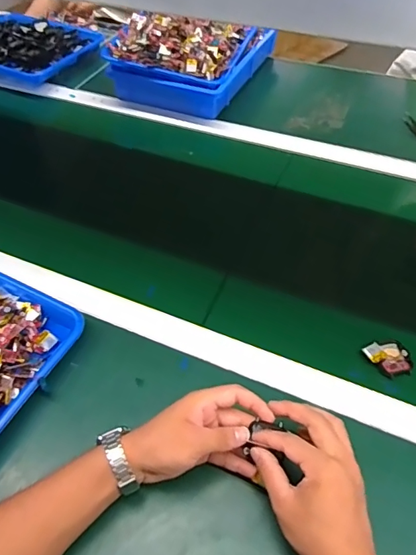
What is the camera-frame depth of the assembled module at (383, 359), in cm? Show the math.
Opposite edges: (373, 341), (409, 374)
Real size across the line of sight ≈ 5.6 cm
Size in pixels = sqrt((409 - 373)^2 + (374 - 341)^2) = 49 px
Focal length ≈ 460 px
Distance from the camera = focal length * real size / size in pixels = 460 * 5.6 / 49 = 52.6 cm
